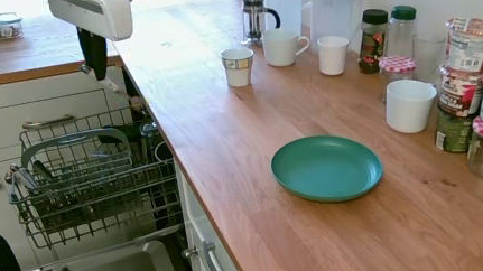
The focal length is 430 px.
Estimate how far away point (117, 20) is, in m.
0.717
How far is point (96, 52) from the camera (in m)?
0.794
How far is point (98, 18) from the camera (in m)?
0.734
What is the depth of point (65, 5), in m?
0.776
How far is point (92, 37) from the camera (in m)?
0.779
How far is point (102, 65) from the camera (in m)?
0.820
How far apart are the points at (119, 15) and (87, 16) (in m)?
0.074
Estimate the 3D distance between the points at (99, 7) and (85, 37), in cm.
9.3
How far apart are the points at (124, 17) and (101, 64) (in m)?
0.134
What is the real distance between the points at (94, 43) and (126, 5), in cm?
11.0
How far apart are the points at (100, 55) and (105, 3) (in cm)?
13.4
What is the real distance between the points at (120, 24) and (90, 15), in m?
0.066
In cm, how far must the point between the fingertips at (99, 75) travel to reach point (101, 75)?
1.2
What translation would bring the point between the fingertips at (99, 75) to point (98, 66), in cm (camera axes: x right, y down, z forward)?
0.9, -1.2, -2.6
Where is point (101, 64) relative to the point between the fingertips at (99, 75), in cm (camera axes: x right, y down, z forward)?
1.4, -1.7, -2.2
